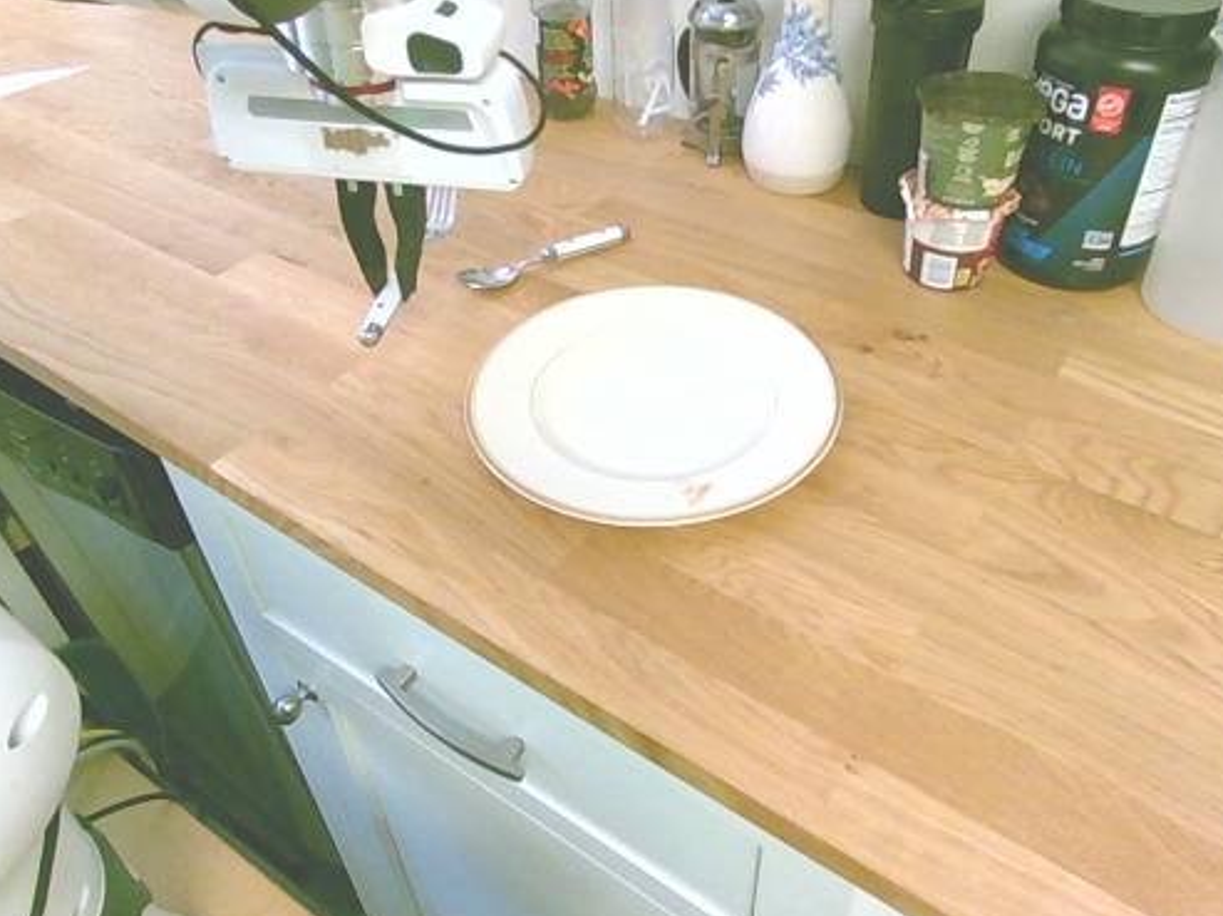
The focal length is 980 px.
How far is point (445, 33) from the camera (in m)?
0.550
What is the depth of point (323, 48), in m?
0.544
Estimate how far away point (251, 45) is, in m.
0.591
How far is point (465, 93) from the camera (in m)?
0.569
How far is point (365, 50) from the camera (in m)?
0.546
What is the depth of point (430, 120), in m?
0.594
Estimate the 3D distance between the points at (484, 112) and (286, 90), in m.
0.124
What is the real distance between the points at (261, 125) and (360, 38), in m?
0.110
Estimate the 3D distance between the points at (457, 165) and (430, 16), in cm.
8.9
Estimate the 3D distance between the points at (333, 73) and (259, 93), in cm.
7.5
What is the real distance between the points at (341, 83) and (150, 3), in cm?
11.9
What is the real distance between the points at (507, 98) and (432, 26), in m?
0.058
